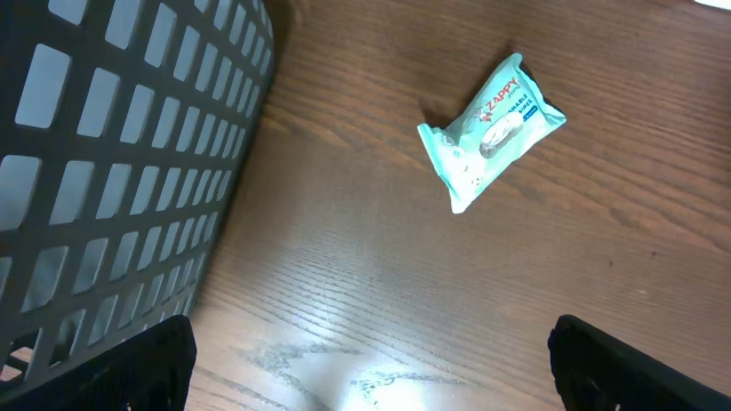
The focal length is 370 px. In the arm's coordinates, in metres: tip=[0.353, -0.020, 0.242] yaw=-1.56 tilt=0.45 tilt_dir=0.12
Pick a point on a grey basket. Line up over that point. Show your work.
Grey basket: pixel (135, 78)
Where the gripper would land: (381, 241)
Gap right in the picture ≈ -0.103 m
Gap up in the picture ≈ 0.087 m
Picture right, in the arm's axes = (cos(yaw), sin(yaw)) = (cos(-1.56), sin(-1.56)) = (0.011, -1.000)
Picture up, in the arm's axes = (-sin(yaw), cos(yaw)) = (1.000, 0.011)
Move = gap right × picture right + gap up × picture up = -0.103 × (0.011, -1.000) + 0.087 × (1.000, 0.011) = (0.086, 0.104) m
Target = tip + move = (0.353, -0.020) + (0.086, 0.104) = (0.439, 0.084) m
Distance to move = √(0.086² + 0.104²) = 0.135 m
Lined up before the move (within 0.02 m)? 0.135 ≥ 0.02, so no
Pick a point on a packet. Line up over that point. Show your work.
Packet: pixel (508, 119)
Where the gripper would land: (381, 241)
Gap right in the picture ≈ 0.102 m
Gap up in the picture ≈ 0.104 m
Picture right, in the arm's axes = (cos(yaw), sin(yaw)) = (cos(-1.56), sin(-1.56)) = (0.011, -1.000)
Picture up, in the arm's axes = (-sin(yaw), cos(yaw)) = (1.000, 0.011)
Move = gap right × picture right + gap up × picture up = 0.102 × (0.011, -1.000) + 0.104 × (1.000, 0.011) = (0.105, -0.101) m
Target = tip + move = (0.353, -0.020) + (0.105, -0.101) = (0.458, -0.121) m
Distance to move = √(0.105² + (-0.101)²) = 0.146 m
Lined up before the move (within 0.02 m)? 0.146 ≥ 0.02, so no
